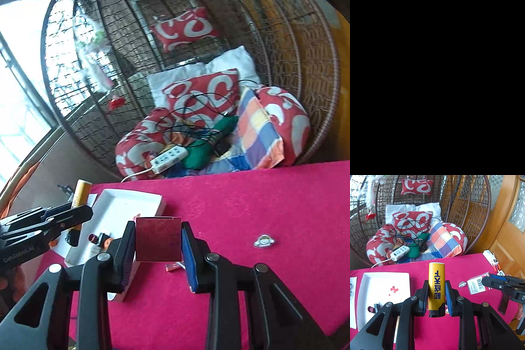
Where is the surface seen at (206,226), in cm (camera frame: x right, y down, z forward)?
(7.6, 11.9, 36.7)

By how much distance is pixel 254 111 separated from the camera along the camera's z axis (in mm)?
464

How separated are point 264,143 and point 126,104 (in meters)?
0.680

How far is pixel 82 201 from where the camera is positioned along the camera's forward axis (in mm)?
160

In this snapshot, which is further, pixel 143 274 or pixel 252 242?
pixel 143 274

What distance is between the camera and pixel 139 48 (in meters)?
0.696

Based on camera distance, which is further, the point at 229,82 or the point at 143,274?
the point at 229,82

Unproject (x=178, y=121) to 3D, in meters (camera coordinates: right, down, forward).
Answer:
(0.020, -0.253, 0.754)

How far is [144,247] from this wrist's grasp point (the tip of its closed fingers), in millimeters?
25

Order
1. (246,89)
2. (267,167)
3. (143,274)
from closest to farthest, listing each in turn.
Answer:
(143,274) < (267,167) < (246,89)

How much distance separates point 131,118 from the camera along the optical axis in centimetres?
79.7

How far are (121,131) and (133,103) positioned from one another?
7.38 inches

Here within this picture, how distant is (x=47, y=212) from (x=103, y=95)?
28.27 inches

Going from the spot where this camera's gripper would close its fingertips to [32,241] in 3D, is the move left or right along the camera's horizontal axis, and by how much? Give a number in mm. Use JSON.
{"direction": "left", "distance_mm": 99}

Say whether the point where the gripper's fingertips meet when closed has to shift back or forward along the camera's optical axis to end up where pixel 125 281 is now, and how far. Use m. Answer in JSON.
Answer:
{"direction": "back", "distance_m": 0.065}

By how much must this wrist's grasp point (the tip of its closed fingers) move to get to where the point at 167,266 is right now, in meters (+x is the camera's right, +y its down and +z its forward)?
(-0.001, 0.157, 0.197)

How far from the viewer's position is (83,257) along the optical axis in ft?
1.383

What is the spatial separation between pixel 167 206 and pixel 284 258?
32.7 centimetres

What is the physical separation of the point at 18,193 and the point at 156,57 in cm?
95.4

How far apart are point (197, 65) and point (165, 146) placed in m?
0.518

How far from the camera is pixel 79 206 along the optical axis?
0.153m

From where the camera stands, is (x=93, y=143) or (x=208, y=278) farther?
(x=93, y=143)

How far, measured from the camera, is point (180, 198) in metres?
0.455

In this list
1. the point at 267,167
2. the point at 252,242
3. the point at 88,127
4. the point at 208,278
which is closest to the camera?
the point at 208,278

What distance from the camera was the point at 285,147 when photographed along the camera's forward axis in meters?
0.334

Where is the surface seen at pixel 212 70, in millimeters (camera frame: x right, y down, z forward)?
(206, -538, 715)

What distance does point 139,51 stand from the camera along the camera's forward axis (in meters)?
0.706
